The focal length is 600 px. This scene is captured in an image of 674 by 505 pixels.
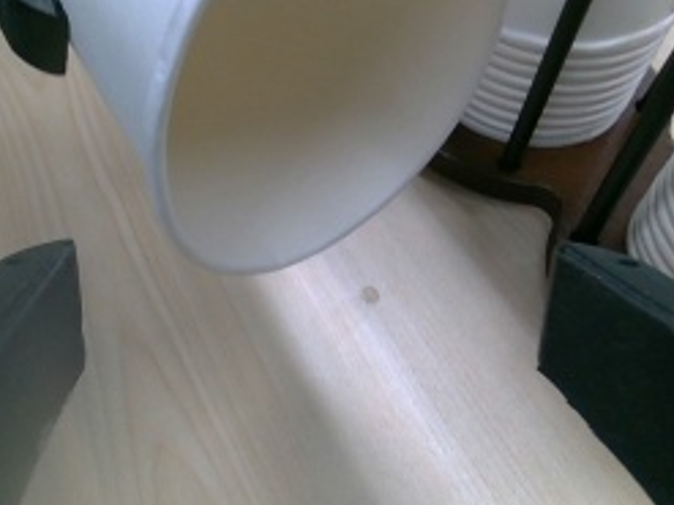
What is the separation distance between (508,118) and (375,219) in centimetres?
5.8

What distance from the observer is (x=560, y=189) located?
0.216m

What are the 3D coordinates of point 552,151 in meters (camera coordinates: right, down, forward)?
(0.077, -0.037, 0.225)

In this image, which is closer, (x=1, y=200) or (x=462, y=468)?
(x=462, y=468)

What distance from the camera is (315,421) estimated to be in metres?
0.176

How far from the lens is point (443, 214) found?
221 mm

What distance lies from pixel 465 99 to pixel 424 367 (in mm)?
94

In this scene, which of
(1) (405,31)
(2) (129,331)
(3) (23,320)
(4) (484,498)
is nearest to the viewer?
(3) (23,320)

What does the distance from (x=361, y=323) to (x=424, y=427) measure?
0.121ft

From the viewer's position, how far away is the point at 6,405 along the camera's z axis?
0.209 ft

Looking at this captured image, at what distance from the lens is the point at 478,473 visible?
6.72 inches

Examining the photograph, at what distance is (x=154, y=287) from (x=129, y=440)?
5.2 cm

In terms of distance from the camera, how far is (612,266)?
0.296ft

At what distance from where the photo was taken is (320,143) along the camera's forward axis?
0.426ft

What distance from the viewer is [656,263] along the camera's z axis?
186mm

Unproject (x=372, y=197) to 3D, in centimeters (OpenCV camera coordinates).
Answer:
(0.7, -1.2, 12.7)

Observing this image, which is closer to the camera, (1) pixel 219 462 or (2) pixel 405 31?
(2) pixel 405 31

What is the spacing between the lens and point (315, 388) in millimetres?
182

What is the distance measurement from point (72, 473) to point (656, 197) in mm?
188

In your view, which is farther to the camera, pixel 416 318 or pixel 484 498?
pixel 416 318

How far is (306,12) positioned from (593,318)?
8.7 cm

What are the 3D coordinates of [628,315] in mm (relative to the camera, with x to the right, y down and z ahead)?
(37, 8, 83)

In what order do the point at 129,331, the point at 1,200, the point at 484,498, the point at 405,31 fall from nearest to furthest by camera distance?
1. the point at 405,31
2. the point at 484,498
3. the point at 129,331
4. the point at 1,200
